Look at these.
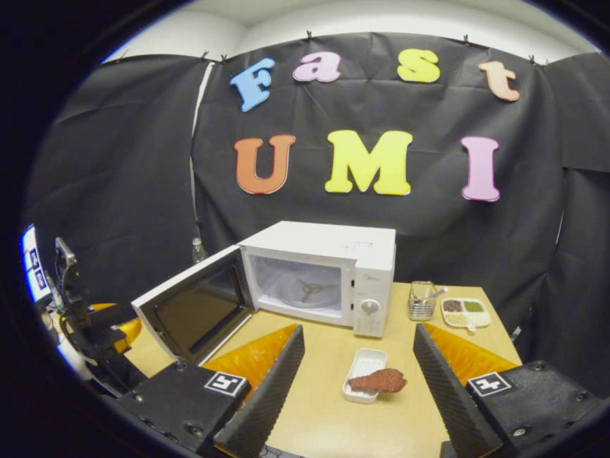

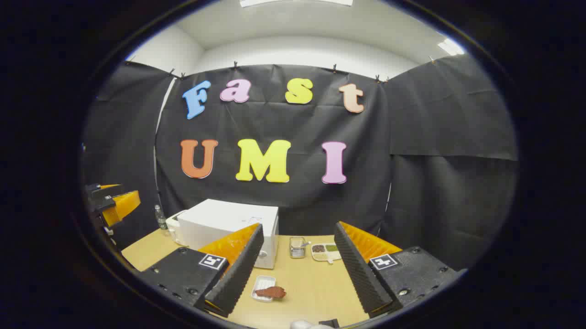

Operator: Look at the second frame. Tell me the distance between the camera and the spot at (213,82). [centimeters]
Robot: 86.3 centimeters
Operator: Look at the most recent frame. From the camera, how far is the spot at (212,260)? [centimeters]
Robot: 6.1 centimeters
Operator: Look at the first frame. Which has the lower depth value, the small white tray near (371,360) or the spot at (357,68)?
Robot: the small white tray near (371,360)
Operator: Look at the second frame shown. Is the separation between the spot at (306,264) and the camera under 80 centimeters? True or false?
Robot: true
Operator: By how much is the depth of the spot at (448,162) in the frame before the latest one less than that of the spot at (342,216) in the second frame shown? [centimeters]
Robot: 21.9 centimeters
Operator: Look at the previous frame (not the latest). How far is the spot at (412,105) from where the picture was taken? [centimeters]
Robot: 75.9 centimeters
